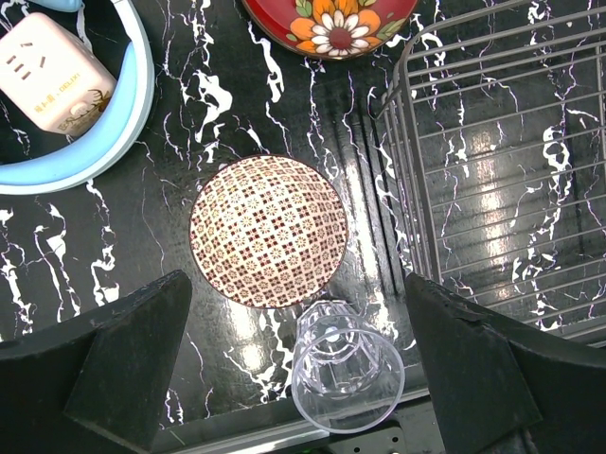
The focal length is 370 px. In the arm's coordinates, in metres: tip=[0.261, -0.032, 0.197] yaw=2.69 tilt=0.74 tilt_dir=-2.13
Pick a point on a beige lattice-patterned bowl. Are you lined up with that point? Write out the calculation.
Beige lattice-patterned bowl: at (268, 232)
Spot straight below the gripper: (287, 238)
Offset right in the picture ≈ -0.013 m
Offset up in the picture ≈ 0.005 m
Picture right, in the arm's axes = (cos(yaw), sin(yaw)) = (cos(2.69), sin(2.69)) = (-0.900, 0.436)
Picture up, in the arm's axes = (-sin(yaw), cos(yaw)) = (-0.436, -0.900)
Move = offset right × picture right + offset up × picture up = -0.013 × (-0.900, 0.436) + 0.005 × (-0.436, -0.900) = (0.010, -0.010) m
Target = tip + move = (0.261, -0.032) + (0.010, -0.010) = (0.271, -0.042) m
Length of the move = √(0.010² + (-0.010)²) = 0.014 m
Lined up (within 0.02 m)? 0.014 < 0.02, so yes
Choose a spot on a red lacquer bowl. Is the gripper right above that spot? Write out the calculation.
Red lacquer bowl: at (330, 24)
Spot straight below the gripper: (287, 238)
Offset right in the picture ≈ 0.039 m
Offset up in the picture ≈ 0.168 m
Picture right, in the arm's axes = (cos(yaw), sin(yaw)) = (cos(2.69), sin(2.69)) = (-0.900, 0.436)
Picture up, in the arm's axes = (-sin(yaw), cos(yaw)) = (-0.436, -0.900)
Move = offset right × picture right + offset up × picture up = 0.039 × (-0.900, 0.436) + 0.168 × (-0.436, -0.900) = (-0.108, -0.134) m
Target = tip + move = (0.261, -0.032) + (-0.108, -0.134) = (0.153, -0.166) m
Length of the move = √((-0.108)² + (-0.134)²) = 0.172 m
Lined up (within 0.02 m)? 0.172 ≥ 0.02, so no
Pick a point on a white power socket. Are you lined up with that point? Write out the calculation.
White power socket: at (57, 76)
Spot straight below the gripper: (287, 238)
Offset right in the picture ≈ -0.154 m
Offset up in the picture ≈ 0.107 m
Picture right, in the arm's axes = (cos(yaw), sin(yaw)) = (cos(2.69), sin(2.69)) = (-0.900, 0.436)
Picture up, in the arm's axes = (-sin(yaw), cos(yaw)) = (-0.436, -0.900)
Move = offset right × picture right + offset up × picture up = -0.154 × (-0.900, 0.436) + 0.107 × (-0.436, -0.900) = (0.092, -0.163) m
Target = tip + move = (0.261, -0.032) + (0.092, -0.163) = (0.353, -0.195) m
Length of the move = √(0.092² + (-0.163)²) = 0.187 m
Lined up (within 0.02 m)? 0.187 ≥ 0.02, so no
